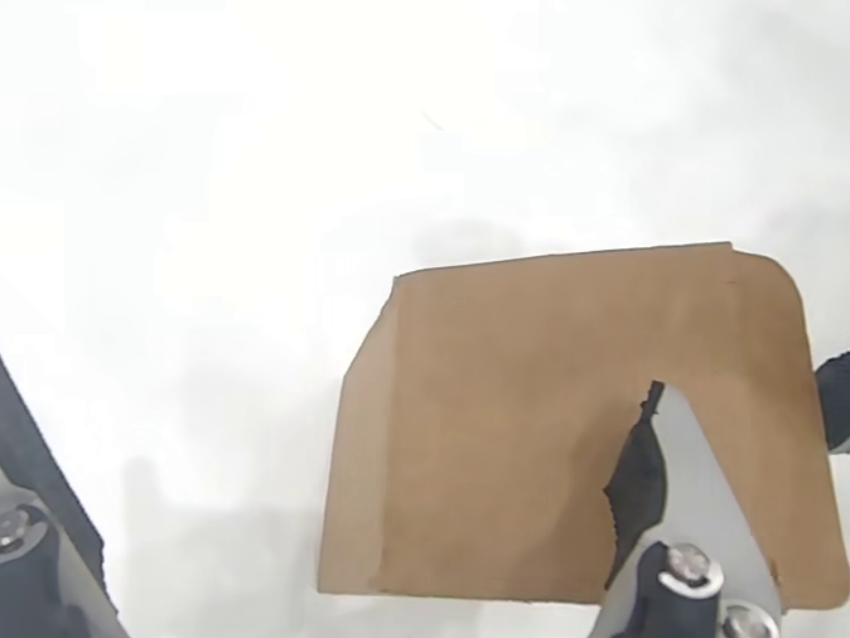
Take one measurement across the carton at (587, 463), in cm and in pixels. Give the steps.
Real size ≈ 8.2 cm
Edges: (584, 603), (592, 253)
Size in pixels = √((592 − 584)² + (603 − 253)²) = 350 px
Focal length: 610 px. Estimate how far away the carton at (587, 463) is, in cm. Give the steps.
Depth = focal length × real size ÷ size in pixels = 610 × 8.2 ÷ 350 = 14.3 cm
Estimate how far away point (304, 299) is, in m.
0.243
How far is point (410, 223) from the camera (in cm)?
26.8
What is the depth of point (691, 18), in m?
0.369
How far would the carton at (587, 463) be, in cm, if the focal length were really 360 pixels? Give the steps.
Depth = focal length × real size ÷ size in pixels = 360 × 8.2 ÷ 350 = 8.4 cm
